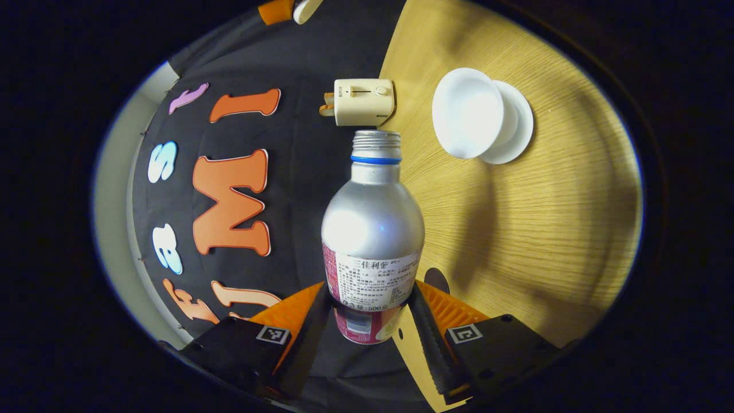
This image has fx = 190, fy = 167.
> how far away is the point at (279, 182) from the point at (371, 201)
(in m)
0.511
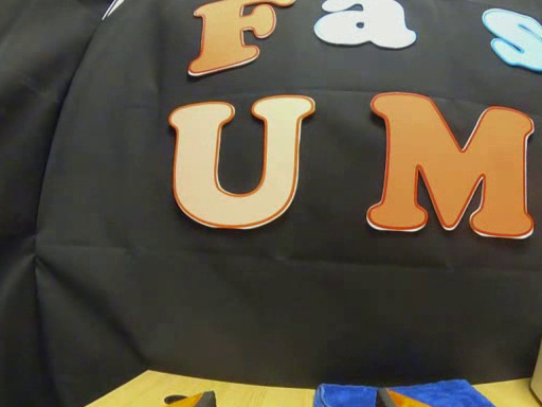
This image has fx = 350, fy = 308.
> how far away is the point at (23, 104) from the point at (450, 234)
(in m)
1.016
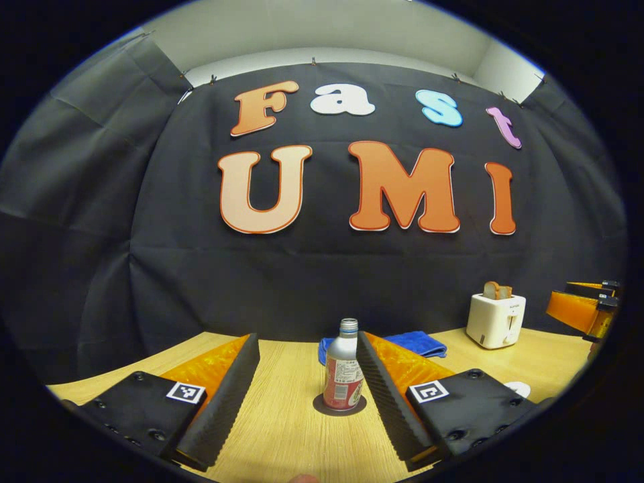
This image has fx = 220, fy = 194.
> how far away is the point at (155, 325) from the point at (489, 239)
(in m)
1.181
